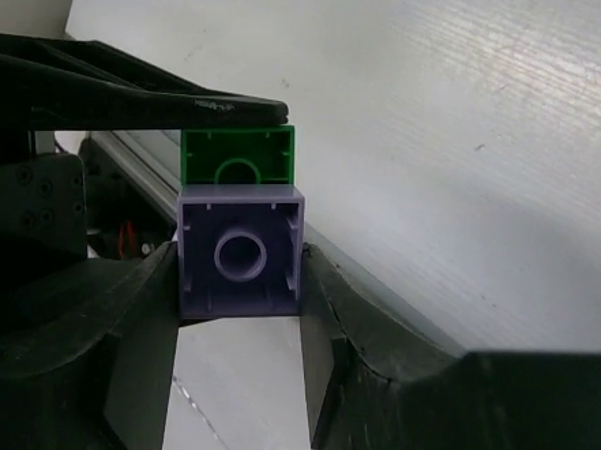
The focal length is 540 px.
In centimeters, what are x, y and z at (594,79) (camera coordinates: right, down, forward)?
(15.2, -7.5, 28.2)

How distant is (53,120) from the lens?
125 mm

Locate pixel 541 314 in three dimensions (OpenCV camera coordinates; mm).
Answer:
(132, 48, 306)

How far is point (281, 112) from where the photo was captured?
0.487ft

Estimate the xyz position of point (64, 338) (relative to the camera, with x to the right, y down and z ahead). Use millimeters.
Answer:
(-36, 17, 80)

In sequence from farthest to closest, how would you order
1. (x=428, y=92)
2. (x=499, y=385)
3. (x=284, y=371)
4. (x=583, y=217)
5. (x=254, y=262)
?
(x=284, y=371)
(x=428, y=92)
(x=583, y=217)
(x=254, y=262)
(x=499, y=385)

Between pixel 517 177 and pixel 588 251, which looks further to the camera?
pixel 517 177

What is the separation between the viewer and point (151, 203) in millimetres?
524

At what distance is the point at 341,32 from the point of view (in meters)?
0.381

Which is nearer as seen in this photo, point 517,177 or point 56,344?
point 56,344

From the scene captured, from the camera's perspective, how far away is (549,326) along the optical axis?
0.304 meters

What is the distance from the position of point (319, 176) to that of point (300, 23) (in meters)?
0.120

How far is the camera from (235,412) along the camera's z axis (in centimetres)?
46.5

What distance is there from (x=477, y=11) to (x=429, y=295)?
0.176 metres

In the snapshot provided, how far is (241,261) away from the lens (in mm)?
142

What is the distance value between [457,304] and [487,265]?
32 mm

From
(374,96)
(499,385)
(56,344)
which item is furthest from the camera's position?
(374,96)

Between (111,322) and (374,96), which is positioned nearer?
(111,322)

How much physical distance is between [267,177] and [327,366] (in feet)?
0.260

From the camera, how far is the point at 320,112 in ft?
1.301

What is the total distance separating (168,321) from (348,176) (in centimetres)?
27.6

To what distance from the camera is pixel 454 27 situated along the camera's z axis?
1.076 ft

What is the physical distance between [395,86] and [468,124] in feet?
0.187
